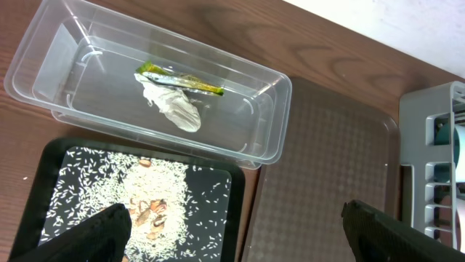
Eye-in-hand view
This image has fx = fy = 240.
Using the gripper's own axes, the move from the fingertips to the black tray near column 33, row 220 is 0.257 m left, 0.162 m down and 0.146 m forward.
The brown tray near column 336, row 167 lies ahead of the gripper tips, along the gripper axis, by 0.309 m.
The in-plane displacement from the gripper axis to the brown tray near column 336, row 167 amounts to 0.199 m right and 0.193 m down.
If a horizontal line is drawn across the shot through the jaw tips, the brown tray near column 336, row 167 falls above it.
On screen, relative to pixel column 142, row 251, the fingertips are higher.
